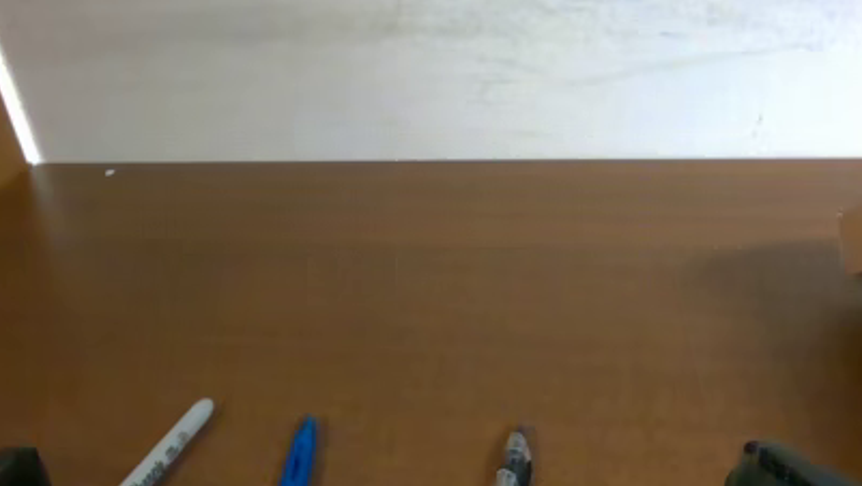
If this photo were rotated 180 degrees, would the black pen at (514, 472) end up to the left or right of the blue pen at (295, 480)?
Answer:
Left
Is it accurate to tell a viewer of this photo that the blue pen at (295, 480) sits on the left side of the black pen at (514, 472)?
Answer:
Yes
